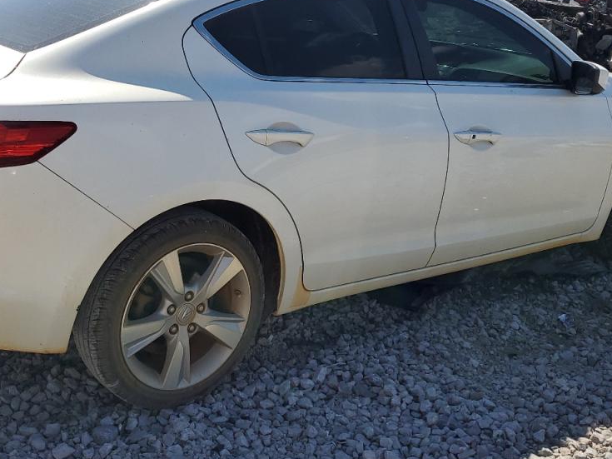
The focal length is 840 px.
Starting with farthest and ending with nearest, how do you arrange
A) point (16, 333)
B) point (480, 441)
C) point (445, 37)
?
point (445, 37)
point (480, 441)
point (16, 333)

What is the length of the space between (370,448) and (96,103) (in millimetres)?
1575

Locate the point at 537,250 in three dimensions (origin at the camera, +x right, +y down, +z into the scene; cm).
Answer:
(118, 10, 442)

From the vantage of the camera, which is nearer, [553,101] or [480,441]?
[480,441]

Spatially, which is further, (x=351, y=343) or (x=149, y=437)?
(x=351, y=343)

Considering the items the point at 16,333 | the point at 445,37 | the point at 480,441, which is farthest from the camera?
the point at 445,37

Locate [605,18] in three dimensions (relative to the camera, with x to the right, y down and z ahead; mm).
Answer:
(4443, -3138, 12629)

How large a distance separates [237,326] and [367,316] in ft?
3.49

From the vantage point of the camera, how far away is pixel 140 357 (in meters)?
3.11

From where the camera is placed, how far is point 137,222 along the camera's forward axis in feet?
9.04

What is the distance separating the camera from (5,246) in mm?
2572

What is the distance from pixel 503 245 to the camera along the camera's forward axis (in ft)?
13.6

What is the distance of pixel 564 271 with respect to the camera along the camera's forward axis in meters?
4.80

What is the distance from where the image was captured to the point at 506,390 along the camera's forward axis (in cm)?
363

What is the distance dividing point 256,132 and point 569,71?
1.98 m

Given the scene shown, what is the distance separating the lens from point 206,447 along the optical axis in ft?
9.96

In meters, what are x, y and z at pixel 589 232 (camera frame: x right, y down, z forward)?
(1.51, 0.01, 4.62)

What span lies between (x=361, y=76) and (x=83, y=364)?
1.62m

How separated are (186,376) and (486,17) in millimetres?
2232

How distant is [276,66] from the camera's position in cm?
318

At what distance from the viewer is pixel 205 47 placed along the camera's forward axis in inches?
119

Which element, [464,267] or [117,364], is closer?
[117,364]

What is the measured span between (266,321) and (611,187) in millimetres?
2041
